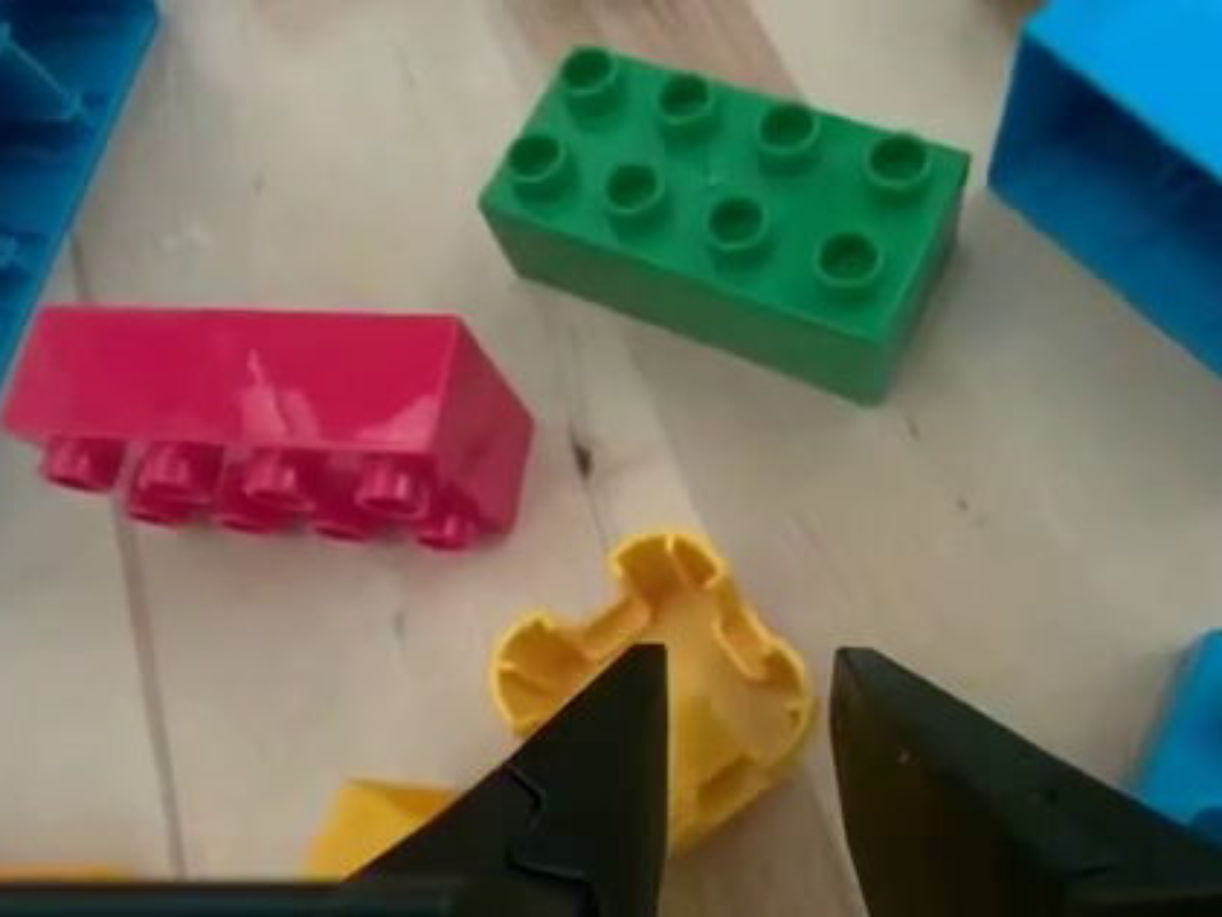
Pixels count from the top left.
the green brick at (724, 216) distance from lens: 0.13 m
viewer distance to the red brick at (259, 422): 0.12 m
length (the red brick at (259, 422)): 0.07 m
